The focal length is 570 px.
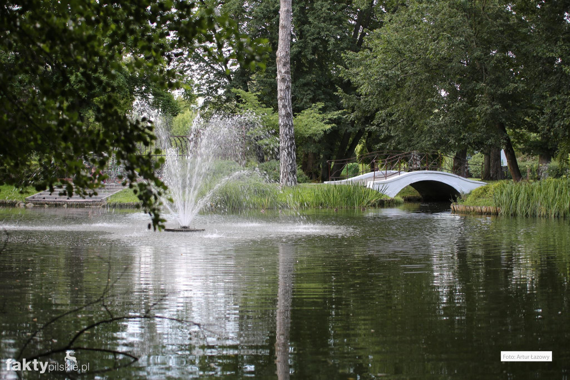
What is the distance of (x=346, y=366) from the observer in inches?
160

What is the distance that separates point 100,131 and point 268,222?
1286cm

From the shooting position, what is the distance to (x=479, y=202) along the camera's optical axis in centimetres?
2183

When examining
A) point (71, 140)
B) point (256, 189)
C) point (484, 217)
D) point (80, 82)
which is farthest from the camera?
point (256, 189)

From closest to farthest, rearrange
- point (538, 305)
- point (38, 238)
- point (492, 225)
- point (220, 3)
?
point (538, 305)
point (38, 238)
point (492, 225)
point (220, 3)

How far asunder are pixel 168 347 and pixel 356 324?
5.57 ft

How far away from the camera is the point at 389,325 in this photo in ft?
16.8

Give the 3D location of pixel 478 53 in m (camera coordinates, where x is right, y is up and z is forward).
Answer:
(7.98, 5.60, 23.53)

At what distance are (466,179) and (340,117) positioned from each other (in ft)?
28.5

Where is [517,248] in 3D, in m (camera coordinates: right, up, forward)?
(4.34, -1.09, 10.70)

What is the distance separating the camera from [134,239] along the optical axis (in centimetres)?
1135

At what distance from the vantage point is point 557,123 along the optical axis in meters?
21.0

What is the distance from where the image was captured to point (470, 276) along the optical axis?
763 centimetres

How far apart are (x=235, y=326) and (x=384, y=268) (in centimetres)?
370

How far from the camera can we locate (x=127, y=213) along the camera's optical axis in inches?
806

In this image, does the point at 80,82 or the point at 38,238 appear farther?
the point at 38,238

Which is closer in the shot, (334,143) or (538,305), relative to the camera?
(538,305)

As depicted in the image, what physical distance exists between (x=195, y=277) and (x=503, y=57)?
21239 millimetres

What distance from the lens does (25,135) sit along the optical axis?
3365 millimetres

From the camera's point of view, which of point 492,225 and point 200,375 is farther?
point 492,225

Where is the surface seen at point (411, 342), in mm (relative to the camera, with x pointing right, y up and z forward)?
(1014, -1223, 4582)

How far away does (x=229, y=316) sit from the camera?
5.38m

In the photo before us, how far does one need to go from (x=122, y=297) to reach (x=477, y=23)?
75.3ft
